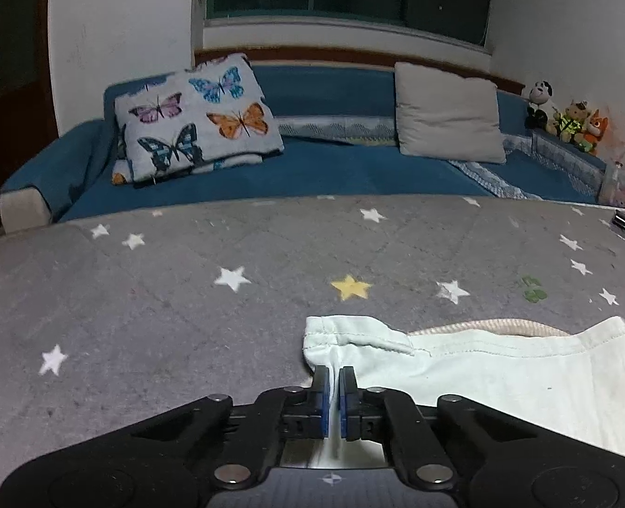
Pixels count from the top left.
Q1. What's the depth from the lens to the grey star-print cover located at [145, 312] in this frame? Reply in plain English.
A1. The grey star-print cover located at [145, 312] sits about 20.9 cm away.

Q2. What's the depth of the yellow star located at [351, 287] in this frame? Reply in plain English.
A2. The yellow star located at [351, 287] sits about 23.7 cm away.

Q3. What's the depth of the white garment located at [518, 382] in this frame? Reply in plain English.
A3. The white garment located at [518, 382] sits about 16.8 cm away.

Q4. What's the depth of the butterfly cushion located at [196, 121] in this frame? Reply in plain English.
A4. The butterfly cushion located at [196, 121] sits about 119.4 cm away.

